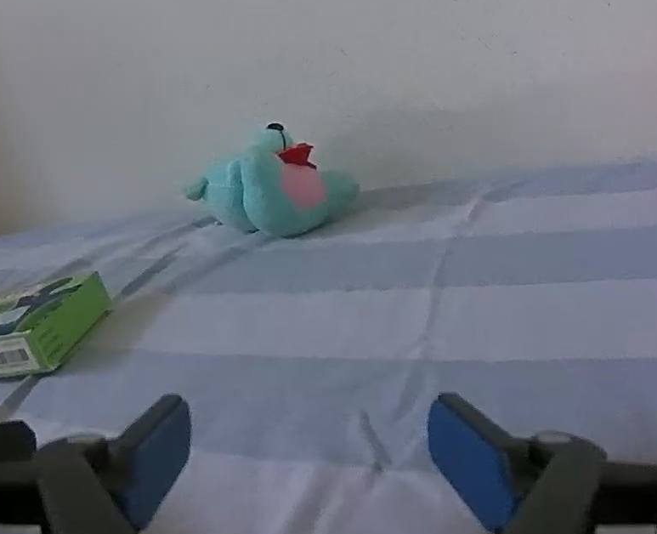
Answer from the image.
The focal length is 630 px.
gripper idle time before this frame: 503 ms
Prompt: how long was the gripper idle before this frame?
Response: The gripper was idle for 503 ms.

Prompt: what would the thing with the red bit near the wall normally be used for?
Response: playing with or cuddling

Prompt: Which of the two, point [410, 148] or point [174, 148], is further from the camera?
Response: point [174, 148]

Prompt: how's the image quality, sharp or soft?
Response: a bit soft and grainy

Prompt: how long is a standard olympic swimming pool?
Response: An Olympic swimming pool is 50 metres long.

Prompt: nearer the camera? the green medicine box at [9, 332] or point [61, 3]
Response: green medicine box at [9, 332]

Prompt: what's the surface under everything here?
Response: It's a wrinkled striped cloth, like a bedsheet, next to a plain wall.

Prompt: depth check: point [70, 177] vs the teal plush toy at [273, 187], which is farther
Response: point [70, 177]

